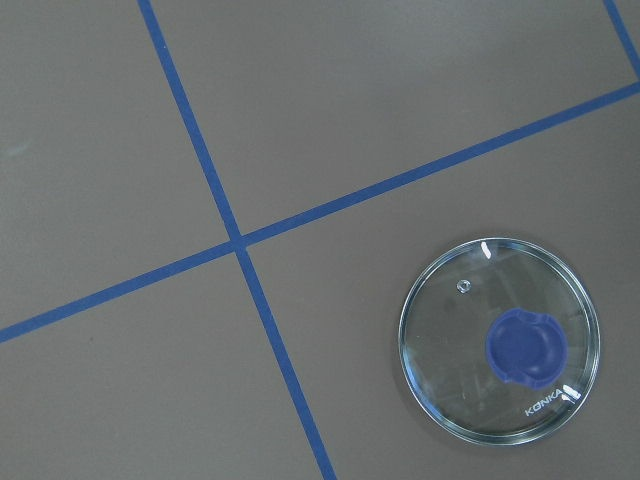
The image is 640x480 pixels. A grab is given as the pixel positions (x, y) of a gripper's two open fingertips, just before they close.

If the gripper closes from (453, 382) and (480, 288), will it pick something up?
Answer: No

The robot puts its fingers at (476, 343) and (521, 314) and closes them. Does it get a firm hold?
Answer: No

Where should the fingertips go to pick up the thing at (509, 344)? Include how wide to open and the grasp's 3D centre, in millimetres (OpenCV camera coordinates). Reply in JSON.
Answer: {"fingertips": [[497, 390], [521, 295]], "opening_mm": 79, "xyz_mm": [154, 82, 377]}

